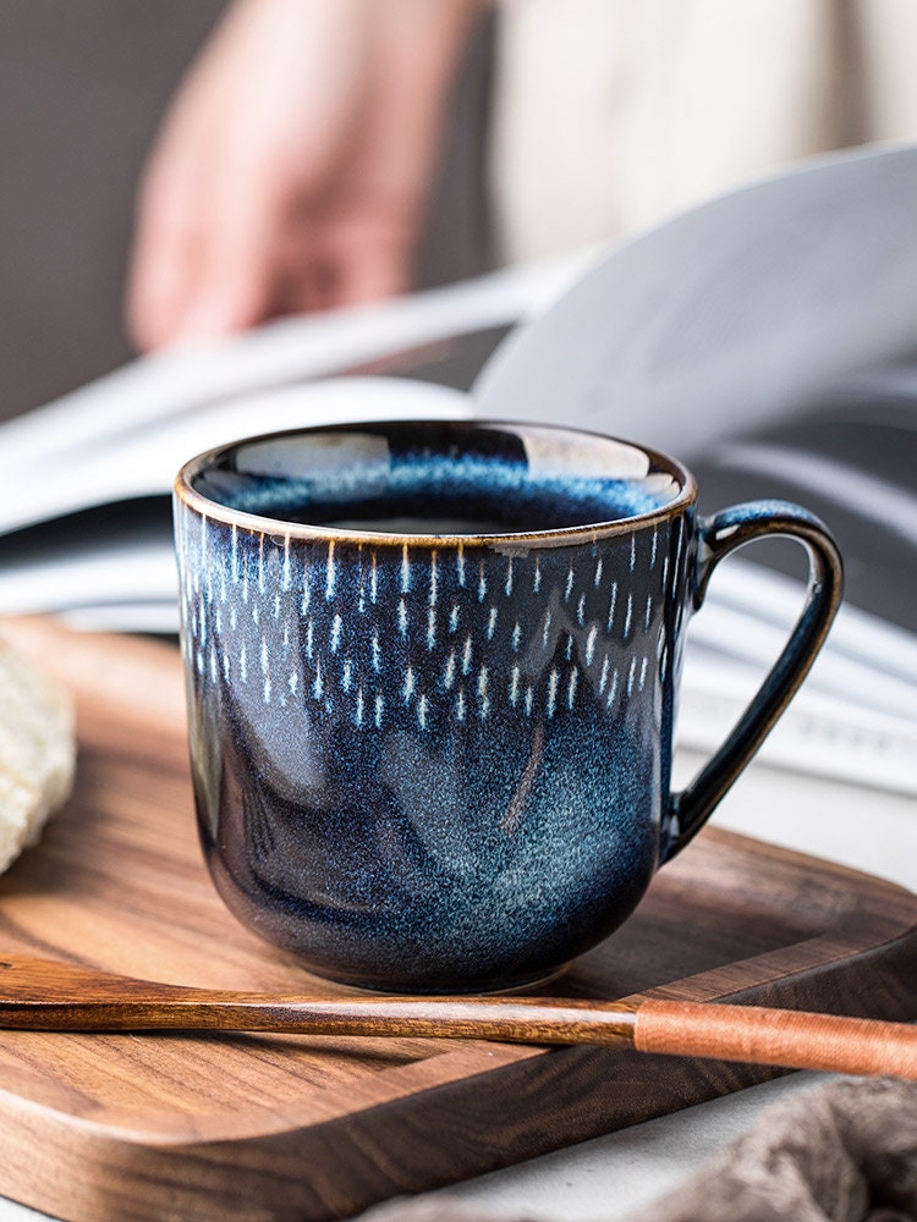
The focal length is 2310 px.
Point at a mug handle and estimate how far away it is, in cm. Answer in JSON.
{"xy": [784, 667], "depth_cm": 41.5}
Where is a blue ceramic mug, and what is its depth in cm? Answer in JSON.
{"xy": [454, 686], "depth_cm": 37.5}
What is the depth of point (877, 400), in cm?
58.6
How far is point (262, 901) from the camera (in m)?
0.40
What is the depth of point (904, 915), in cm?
43.2
